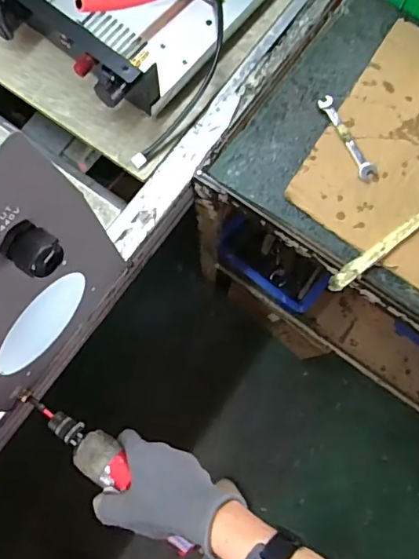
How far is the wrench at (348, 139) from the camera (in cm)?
54.7
